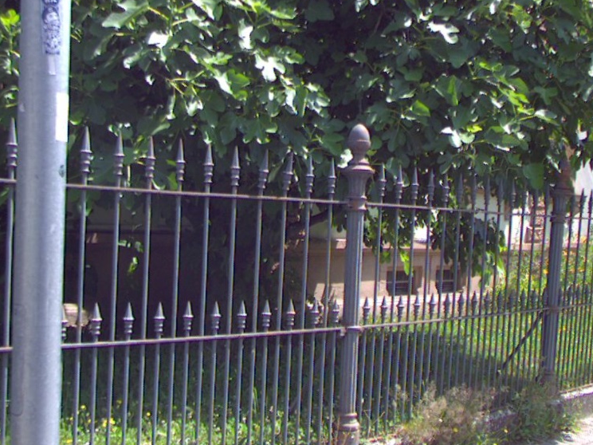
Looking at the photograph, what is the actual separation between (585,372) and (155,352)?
313 centimetres

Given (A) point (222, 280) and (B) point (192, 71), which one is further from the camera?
(A) point (222, 280)

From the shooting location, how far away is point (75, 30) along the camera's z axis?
252 cm

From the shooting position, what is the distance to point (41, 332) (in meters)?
6.33

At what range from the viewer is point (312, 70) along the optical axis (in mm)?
5177

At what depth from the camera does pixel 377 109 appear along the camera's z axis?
4564 millimetres

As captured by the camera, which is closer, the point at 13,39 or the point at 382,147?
the point at 13,39

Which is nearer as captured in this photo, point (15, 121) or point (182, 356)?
point (15, 121)

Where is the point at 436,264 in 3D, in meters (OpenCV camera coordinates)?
(1.71, 0.50, 10.05)

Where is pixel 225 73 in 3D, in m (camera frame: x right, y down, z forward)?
(-0.36, -0.71, 3.93)

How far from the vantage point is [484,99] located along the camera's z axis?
473 centimetres

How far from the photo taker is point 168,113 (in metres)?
4.15

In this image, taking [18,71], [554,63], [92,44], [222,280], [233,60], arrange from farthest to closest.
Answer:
[222,280], [554,63], [233,60], [18,71], [92,44]

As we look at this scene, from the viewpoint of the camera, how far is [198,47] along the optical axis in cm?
374

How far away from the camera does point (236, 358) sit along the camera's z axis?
5.52 meters

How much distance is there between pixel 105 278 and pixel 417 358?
312 cm

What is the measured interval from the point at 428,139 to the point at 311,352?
192cm

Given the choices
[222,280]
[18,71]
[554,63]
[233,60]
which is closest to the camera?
[18,71]

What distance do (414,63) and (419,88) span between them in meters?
0.16

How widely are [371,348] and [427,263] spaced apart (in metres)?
3.91

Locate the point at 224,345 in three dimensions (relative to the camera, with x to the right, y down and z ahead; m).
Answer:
(-0.57, 0.93, 6.12)

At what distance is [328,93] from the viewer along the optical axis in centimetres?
458

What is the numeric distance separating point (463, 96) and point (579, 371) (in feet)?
6.72
